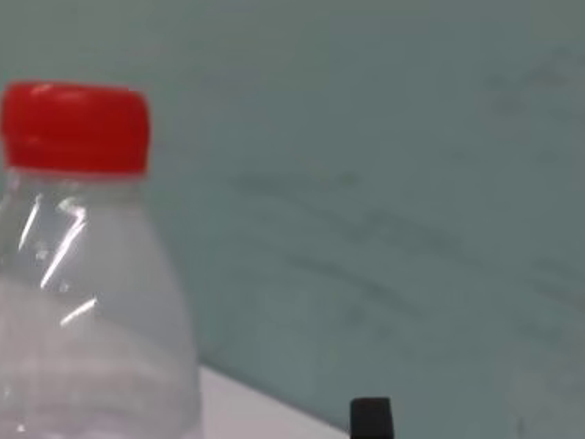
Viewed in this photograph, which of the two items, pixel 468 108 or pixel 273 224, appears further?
pixel 273 224

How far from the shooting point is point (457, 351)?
1.749 feet

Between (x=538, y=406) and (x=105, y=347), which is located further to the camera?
(x=538, y=406)

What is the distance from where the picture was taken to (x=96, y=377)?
209mm

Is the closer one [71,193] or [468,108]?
[71,193]

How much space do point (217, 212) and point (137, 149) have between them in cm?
47.2

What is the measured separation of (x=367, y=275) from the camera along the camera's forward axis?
22.87 inches

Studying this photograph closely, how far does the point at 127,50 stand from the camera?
756 millimetres

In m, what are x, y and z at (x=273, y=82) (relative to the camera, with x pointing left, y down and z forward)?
(0.012, -0.090, 0.632)

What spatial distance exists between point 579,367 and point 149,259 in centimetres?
31.6

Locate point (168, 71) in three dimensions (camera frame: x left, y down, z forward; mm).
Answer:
(91, -109, 718)

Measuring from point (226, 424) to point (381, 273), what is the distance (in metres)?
0.142

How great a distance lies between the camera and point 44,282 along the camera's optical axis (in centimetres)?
21.0

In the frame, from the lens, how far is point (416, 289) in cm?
55.2

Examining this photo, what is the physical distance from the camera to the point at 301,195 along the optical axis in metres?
0.620

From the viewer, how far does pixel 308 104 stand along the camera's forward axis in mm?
608

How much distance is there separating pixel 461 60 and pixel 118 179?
1.101 ft

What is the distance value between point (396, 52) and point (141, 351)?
0.370 metres

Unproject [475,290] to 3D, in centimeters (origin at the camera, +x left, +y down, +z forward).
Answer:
(-10.2, 3.9, 52.0)

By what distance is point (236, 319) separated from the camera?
684 millimetres

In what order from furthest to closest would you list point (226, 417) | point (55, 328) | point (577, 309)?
1. point (226, 417)
2. point (577, 309)
3. point (55, 328)

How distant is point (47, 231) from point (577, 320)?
0.331 m

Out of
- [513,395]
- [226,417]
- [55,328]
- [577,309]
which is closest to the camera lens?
[55,328]
